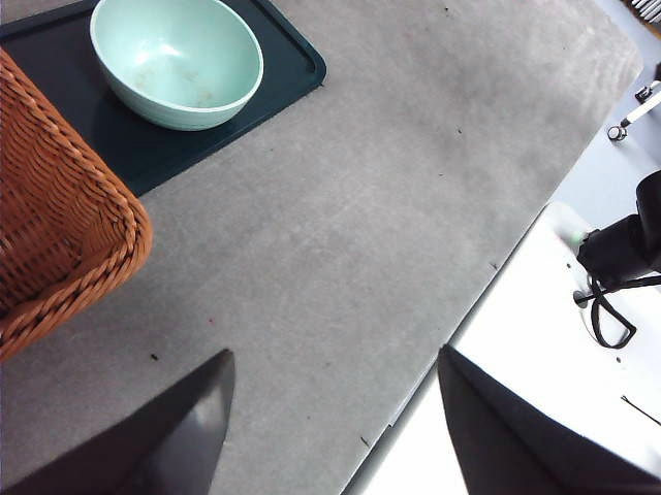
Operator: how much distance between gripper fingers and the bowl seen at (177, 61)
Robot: 36.0 centimetres
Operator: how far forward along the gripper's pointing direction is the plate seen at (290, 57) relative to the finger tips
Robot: 39.4 centimetres
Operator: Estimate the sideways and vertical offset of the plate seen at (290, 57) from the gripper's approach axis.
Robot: Left: 4.8 centimetres; up: 8.5 centimetres
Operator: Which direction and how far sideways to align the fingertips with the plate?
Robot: Left: 4.8 centimetres
